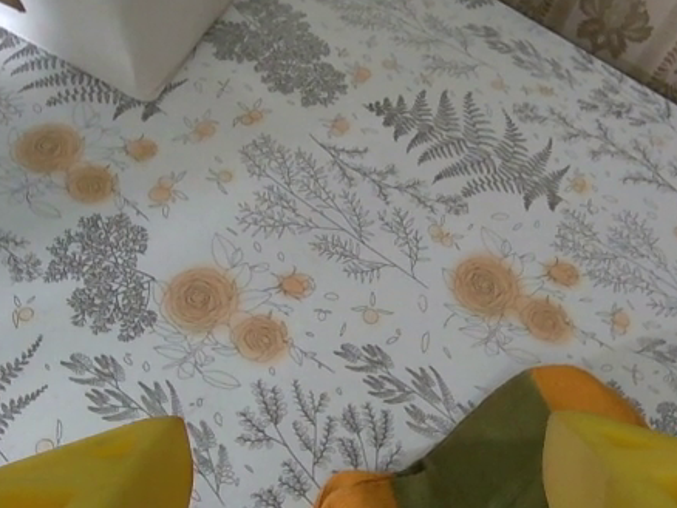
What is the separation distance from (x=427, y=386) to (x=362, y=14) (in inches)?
12.62

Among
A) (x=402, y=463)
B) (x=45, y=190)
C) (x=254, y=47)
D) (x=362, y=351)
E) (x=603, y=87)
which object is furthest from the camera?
(x=603, y=87)

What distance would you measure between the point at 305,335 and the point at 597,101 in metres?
0.321

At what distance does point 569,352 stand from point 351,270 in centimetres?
14.0

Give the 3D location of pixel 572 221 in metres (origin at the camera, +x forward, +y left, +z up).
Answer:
(0.414, -0.163, 0.023)

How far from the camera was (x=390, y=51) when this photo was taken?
48.0 centimetres

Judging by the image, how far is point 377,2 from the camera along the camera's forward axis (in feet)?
1.674

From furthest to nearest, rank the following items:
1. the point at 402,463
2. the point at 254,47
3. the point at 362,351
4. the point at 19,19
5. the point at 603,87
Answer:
the point at 603,87
the point at 254,47
the point at 19,19
the point at 362,351
the point at 402,463

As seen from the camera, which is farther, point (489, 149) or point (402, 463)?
point (489, 149)

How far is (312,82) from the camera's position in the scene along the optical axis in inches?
17.72

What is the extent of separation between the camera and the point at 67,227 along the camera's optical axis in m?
0.361

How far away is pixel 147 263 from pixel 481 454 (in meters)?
0.213

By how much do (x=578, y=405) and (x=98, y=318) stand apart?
0.862 feet

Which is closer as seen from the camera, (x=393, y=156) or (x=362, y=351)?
(x=362, y=351)

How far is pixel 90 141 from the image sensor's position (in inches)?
15.56

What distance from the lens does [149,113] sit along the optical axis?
414mm

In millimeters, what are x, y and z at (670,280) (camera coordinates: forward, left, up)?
(400, -224, -18)

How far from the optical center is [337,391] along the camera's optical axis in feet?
1.090

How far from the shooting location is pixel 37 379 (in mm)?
315

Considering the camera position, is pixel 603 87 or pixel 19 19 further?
pixel 603 87

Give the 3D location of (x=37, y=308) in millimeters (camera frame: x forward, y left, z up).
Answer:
(334, 163, -29)

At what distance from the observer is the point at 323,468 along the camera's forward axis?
311mm

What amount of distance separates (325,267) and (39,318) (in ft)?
0.524
